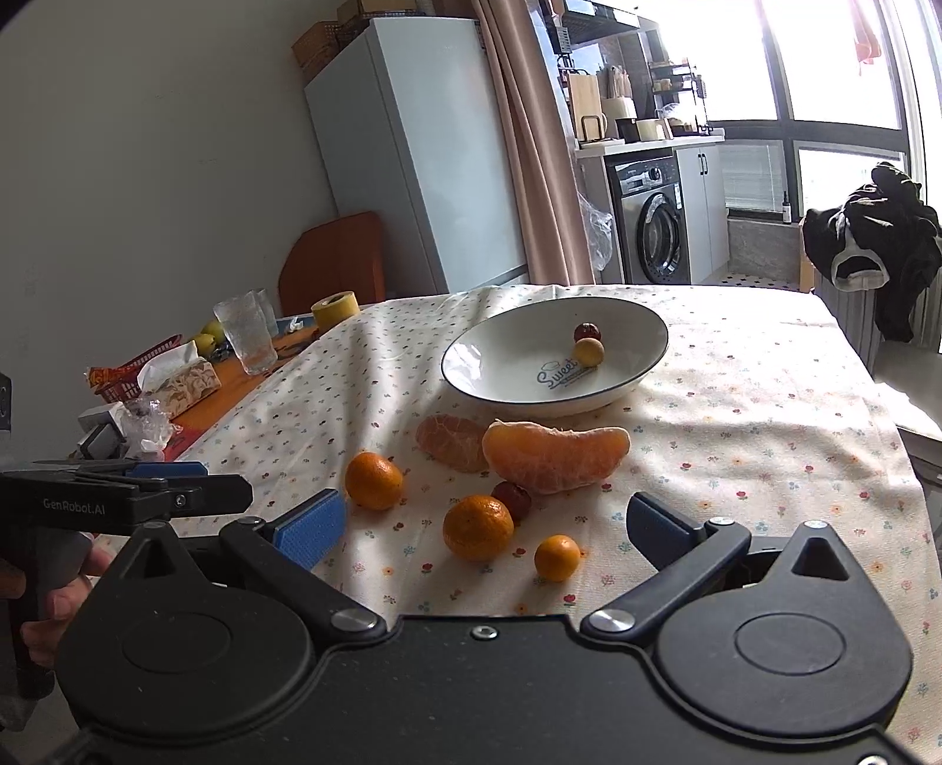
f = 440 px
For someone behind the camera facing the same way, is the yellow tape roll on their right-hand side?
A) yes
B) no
B
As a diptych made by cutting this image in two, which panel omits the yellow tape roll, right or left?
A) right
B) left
A
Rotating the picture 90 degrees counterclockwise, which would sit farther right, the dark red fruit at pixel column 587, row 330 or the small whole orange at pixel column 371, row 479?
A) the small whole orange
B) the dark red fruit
A
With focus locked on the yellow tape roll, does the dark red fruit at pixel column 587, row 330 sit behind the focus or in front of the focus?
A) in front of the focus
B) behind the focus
A
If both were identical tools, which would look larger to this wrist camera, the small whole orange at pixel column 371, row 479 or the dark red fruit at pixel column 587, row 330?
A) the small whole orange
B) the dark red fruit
A
